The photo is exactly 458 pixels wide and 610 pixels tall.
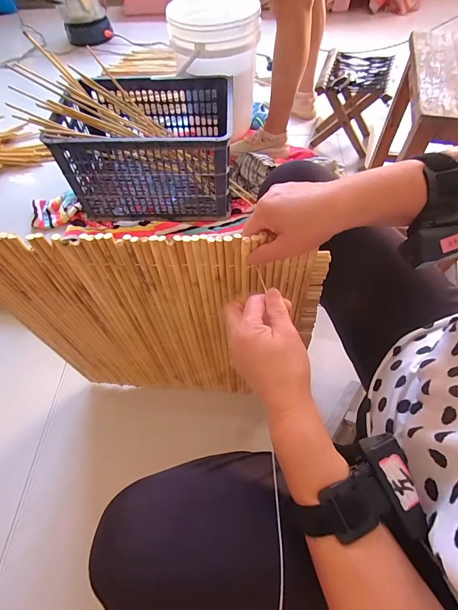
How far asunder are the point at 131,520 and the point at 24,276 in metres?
0.318

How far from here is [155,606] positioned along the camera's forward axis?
24.4 centimetres

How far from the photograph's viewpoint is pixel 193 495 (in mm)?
292

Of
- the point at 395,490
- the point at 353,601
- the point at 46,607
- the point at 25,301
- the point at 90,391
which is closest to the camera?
the point at 353,601

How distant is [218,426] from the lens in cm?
85.3

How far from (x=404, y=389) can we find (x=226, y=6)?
1.206 meters

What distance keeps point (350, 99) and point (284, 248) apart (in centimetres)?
106.3

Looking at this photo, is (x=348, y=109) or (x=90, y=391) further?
(x=348, y=109)

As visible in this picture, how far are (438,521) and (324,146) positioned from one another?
123.1 cm

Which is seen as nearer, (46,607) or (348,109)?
(46,607)

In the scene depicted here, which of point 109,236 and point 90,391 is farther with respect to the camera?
point 90,391

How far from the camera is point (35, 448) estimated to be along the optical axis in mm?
718

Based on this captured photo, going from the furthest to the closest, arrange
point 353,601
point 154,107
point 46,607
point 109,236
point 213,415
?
1. point 154,107
2. point 213,415
3. point 46,607
4. point 109,236
5. point 353,601

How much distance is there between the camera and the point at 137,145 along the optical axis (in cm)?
77.9

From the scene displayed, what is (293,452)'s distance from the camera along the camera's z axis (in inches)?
10.14

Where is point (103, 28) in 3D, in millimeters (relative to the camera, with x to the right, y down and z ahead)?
(-691, -1524, 1677)

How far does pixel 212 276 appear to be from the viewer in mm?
391

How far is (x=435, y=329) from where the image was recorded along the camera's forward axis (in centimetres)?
38.9

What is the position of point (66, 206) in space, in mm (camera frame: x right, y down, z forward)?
(-536, -326, 1015)

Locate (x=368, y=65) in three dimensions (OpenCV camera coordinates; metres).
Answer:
(0.452, -0.778, 1.000)

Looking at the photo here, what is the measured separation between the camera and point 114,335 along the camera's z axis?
0.532 metres

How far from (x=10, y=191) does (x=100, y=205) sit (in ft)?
1.367

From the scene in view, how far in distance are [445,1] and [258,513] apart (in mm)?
2747
